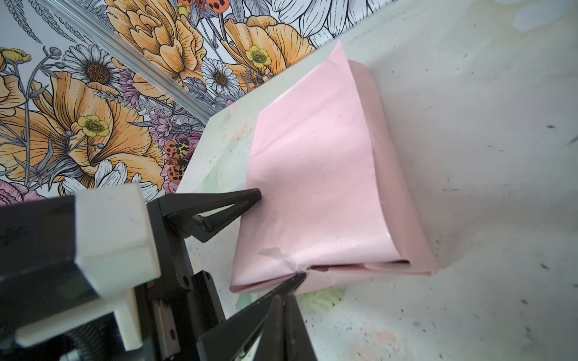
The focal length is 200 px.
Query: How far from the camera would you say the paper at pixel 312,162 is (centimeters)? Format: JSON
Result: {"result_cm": 16.2}
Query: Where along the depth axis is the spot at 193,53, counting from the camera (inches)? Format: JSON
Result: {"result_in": 22.0}
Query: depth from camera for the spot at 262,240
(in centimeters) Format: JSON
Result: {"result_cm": 15.9}
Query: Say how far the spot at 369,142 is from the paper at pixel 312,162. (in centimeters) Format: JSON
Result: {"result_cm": 4.5}
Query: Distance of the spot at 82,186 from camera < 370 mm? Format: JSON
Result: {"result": false}
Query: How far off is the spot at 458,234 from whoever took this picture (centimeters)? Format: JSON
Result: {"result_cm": 14.6}
